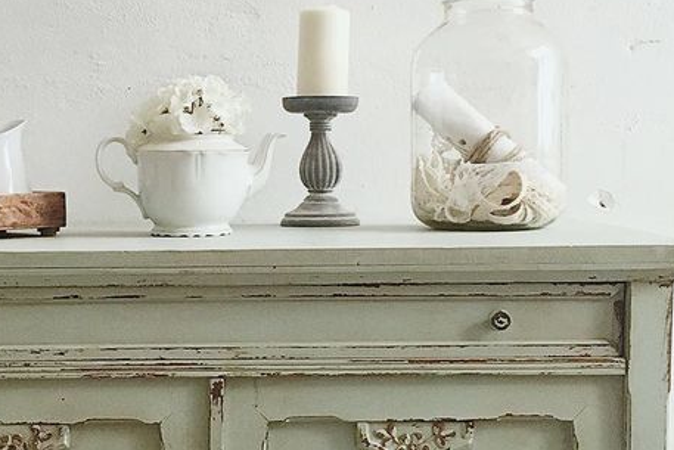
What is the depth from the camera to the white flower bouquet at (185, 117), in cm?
215.6
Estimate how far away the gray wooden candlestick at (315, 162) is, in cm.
229.3
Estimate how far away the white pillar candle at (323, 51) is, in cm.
226.6
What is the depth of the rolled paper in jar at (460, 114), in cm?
210.5
